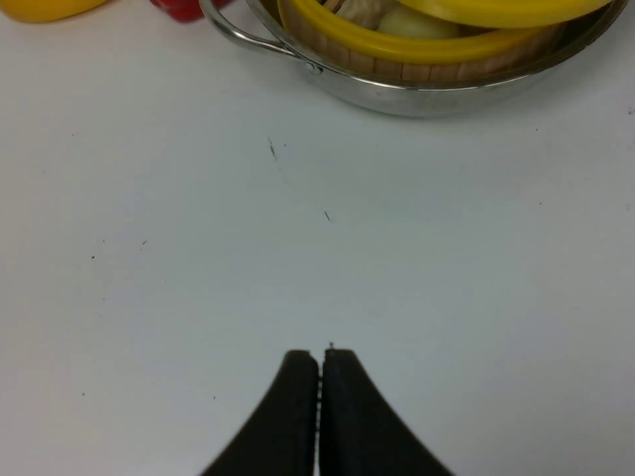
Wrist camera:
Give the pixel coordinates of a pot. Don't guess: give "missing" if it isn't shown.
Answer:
(x=409, y=100)
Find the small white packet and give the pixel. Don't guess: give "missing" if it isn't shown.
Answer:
missing
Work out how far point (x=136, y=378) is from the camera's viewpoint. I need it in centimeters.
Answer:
Approximately 35.3 cm.
